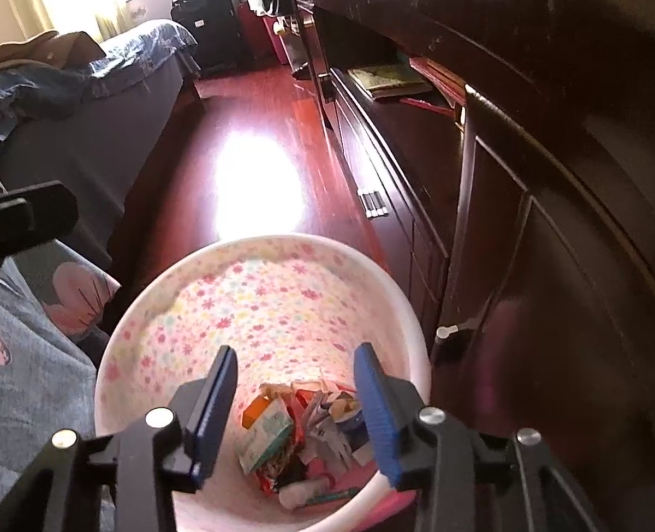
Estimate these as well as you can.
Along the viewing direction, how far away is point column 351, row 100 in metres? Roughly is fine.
0.56

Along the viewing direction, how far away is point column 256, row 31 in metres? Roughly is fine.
2.00

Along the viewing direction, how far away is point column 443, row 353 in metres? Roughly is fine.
0.31

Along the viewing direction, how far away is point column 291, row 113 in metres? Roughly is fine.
1.42

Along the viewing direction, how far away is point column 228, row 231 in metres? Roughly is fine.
0.95

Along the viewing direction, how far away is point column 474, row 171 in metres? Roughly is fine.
0.18

